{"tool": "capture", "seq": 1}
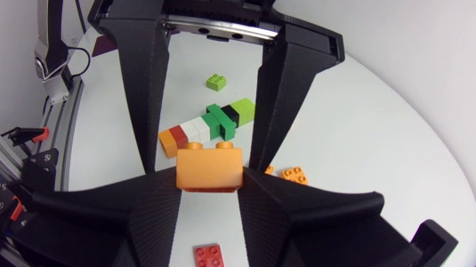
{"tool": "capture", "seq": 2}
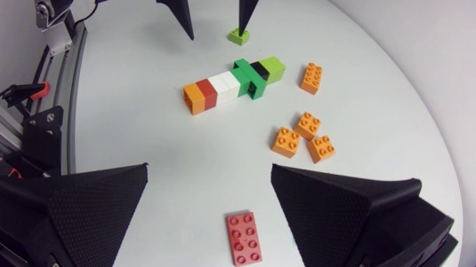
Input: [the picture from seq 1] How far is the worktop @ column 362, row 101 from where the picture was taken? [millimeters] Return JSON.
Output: {"value_mm": 447}
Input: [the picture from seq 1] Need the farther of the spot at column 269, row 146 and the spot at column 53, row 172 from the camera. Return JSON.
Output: {"value": "spot at column 53, row 172"}
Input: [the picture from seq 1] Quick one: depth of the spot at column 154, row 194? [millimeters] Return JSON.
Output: {"value_mm": 62}
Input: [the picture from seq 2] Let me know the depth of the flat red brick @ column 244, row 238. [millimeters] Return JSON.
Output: {"value_mm": 209}
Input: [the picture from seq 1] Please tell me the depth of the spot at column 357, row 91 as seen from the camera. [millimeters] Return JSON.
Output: {"value_mm": 478}
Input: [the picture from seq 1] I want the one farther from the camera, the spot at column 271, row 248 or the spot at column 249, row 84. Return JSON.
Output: {"value": "spot at column 249, row 84"}
